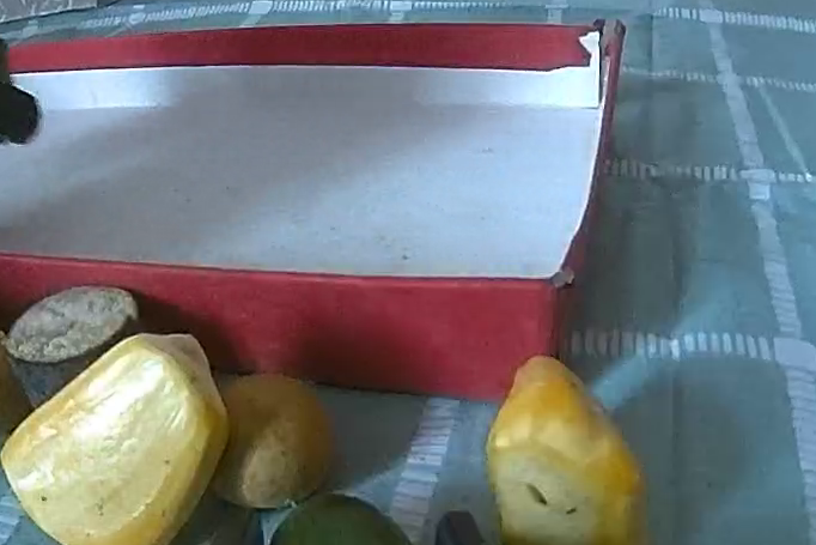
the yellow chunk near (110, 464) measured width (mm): 36
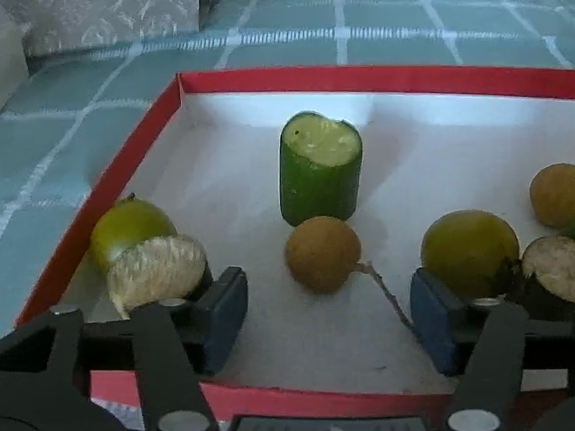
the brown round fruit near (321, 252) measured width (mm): 26
